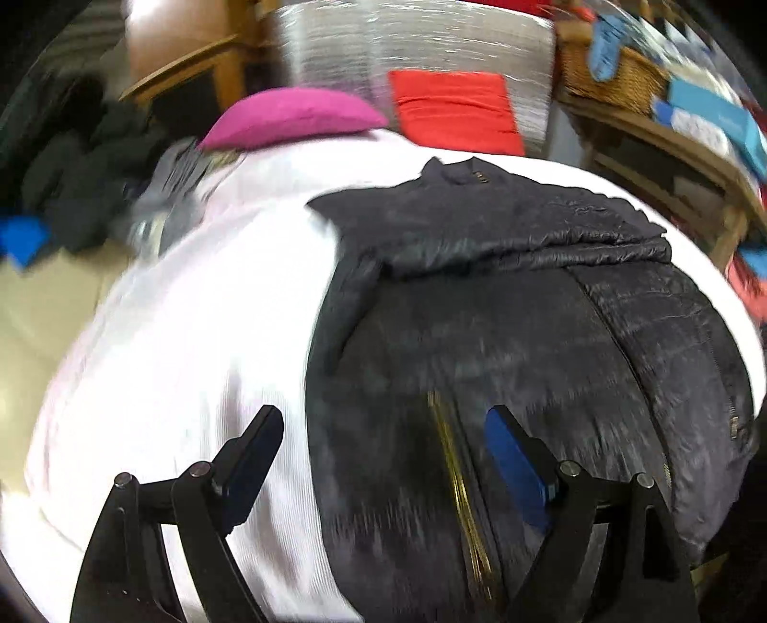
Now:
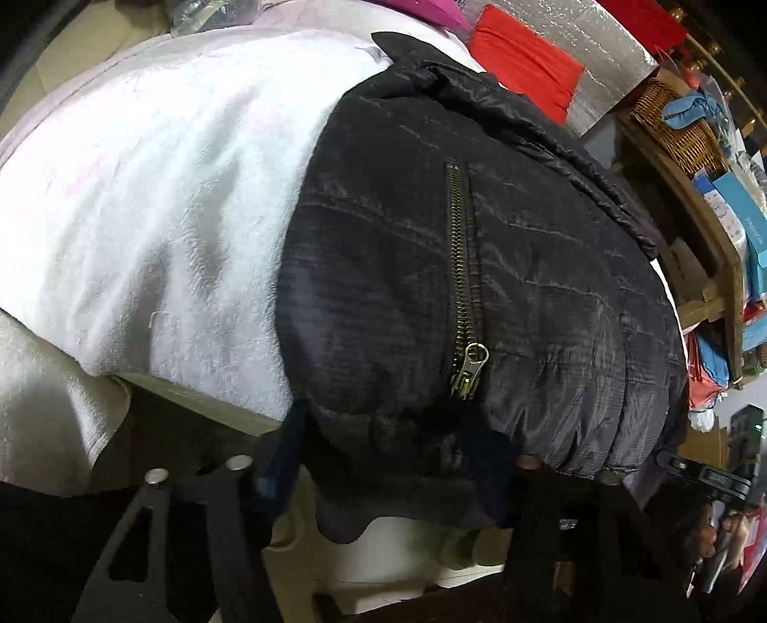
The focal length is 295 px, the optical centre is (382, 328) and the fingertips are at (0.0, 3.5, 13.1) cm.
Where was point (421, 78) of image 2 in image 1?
[367, 276]
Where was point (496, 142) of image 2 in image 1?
[469, 292]
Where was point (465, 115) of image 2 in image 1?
[427, 278]
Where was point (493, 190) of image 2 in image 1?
[480, 391]
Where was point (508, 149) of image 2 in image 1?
[485, 285]
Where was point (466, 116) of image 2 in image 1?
[428, 278]
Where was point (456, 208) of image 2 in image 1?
[451, 465]
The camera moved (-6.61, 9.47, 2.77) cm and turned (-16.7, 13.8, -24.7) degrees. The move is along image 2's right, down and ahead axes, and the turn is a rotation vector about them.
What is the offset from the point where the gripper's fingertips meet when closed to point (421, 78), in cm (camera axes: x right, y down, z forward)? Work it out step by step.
In image 1: (367, 276)
Lens distortion: too large to triangulate
Depth by eye ≈ 18.8 cm
Right of the camera ≈ 3.5 cm
Down from the camera ≈ -22.1 cm
From the fingertips = (right, down, depth) - fingertips = (3.5, -22.1, 18.8) - (0.0, 3.5, 13.1) = (3.5, -25.6, 5.7) cm
Between the fingers? no
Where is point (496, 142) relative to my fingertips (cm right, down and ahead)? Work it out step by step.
In image 1: (469, 292)
Lens distortion: too large to triangulate
Depth by eye ≈ 21.4 cm
Right of the camera ≈ 10.4 cm
Down from the camera ≈ -17.0 cm
From the fingertips = (right, down, depth) - fingertips = (10.4, -17.0, 21.4) - (0.0, 3.5, 13.1) = (10.4, -20.5, 8.3) cm
Between the fingers? no
